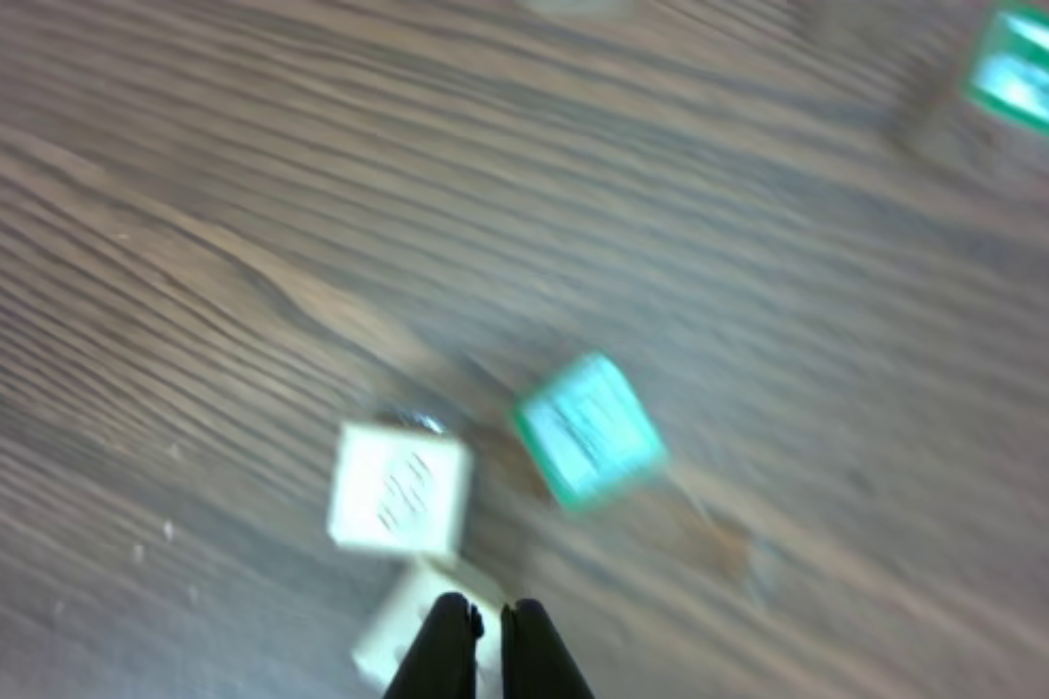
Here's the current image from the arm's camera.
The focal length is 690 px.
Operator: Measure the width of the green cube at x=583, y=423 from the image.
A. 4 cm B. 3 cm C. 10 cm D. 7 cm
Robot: B. 3 cm
